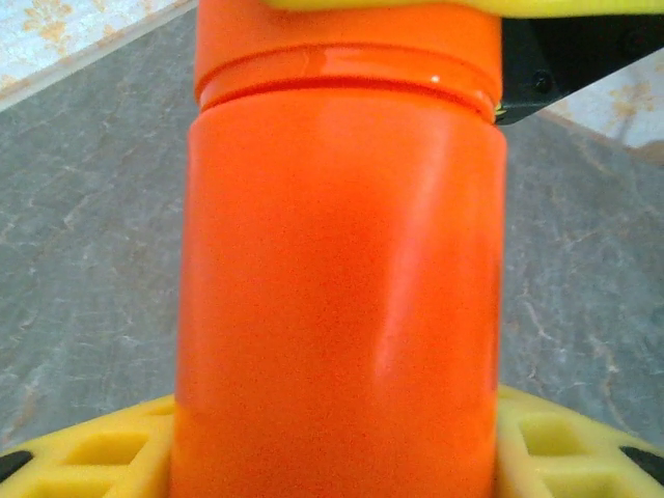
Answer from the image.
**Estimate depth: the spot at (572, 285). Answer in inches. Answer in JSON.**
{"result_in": 16}

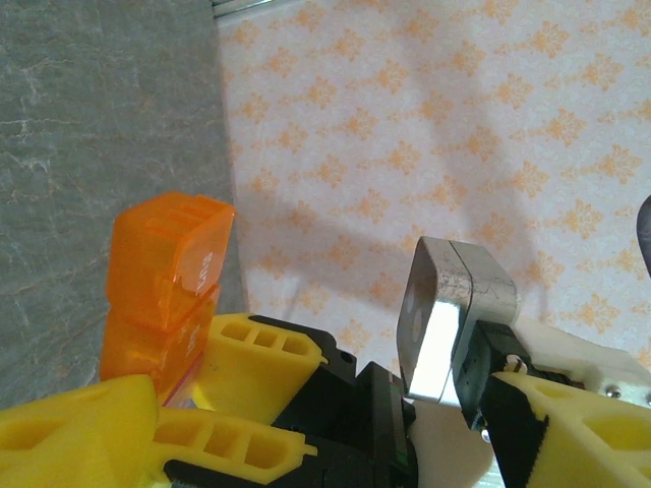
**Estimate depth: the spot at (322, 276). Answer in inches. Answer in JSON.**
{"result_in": 27}

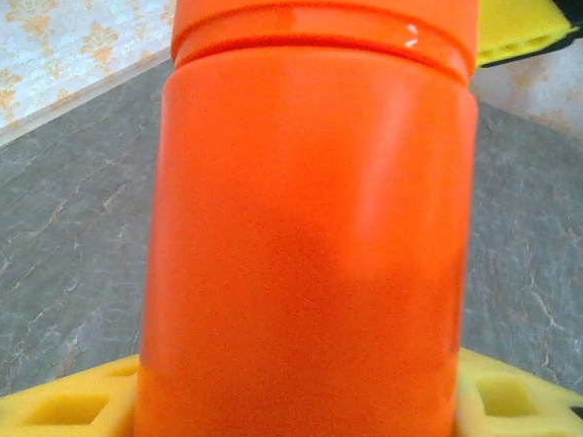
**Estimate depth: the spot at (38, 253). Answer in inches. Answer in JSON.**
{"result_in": 13}

